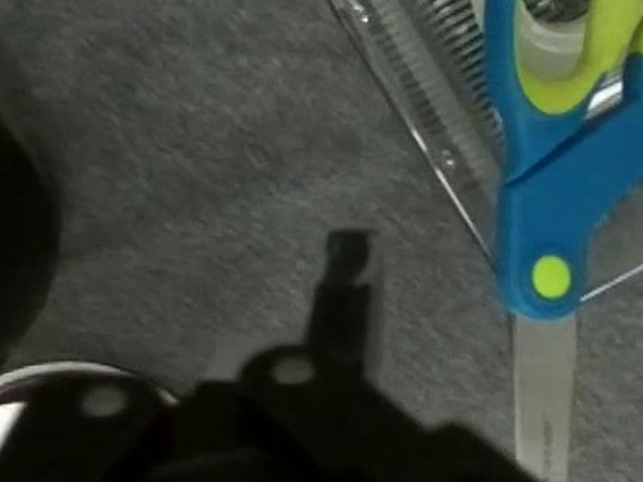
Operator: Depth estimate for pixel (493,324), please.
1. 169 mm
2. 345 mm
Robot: 2
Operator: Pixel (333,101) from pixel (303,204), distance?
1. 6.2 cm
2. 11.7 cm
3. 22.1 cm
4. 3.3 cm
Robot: 4
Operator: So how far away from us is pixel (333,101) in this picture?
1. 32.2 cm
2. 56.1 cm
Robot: 1
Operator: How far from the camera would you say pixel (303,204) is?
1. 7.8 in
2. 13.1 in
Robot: 2
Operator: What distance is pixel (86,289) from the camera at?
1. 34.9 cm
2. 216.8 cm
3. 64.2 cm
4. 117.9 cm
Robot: 1
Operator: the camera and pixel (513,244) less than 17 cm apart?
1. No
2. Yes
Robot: 1
